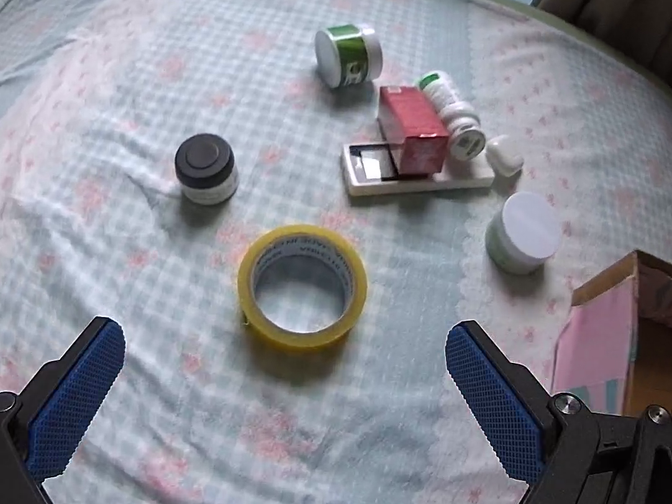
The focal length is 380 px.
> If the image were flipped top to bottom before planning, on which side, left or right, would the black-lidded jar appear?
Left
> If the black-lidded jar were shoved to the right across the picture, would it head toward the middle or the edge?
The middle
